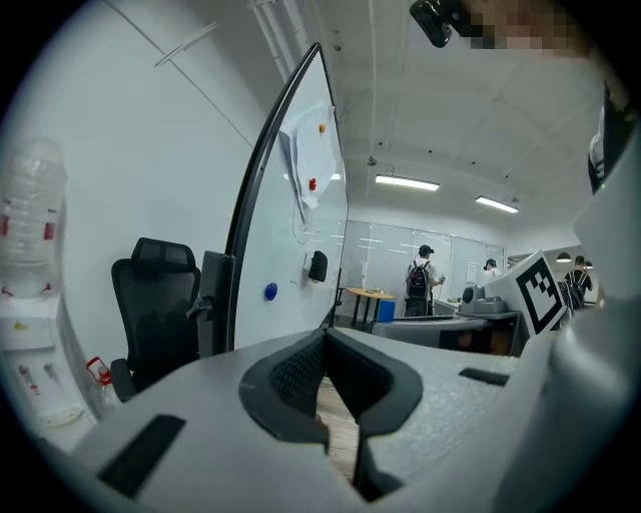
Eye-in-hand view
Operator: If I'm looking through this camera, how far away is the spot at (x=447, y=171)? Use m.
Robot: 2.64
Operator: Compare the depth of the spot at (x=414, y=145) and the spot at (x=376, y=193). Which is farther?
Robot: spot at (x=376, y=193)
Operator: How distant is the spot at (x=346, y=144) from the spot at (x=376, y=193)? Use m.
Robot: 1.52
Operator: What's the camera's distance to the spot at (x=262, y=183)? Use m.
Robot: 0.18
